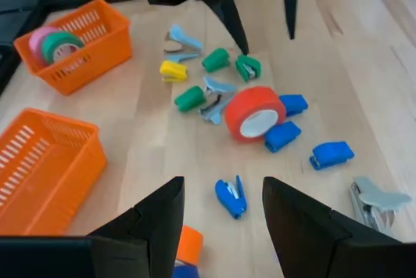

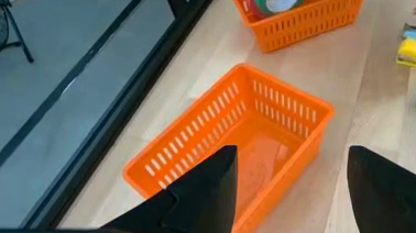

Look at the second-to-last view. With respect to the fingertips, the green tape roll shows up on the left side of the frame.
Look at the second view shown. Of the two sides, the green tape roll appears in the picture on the right.
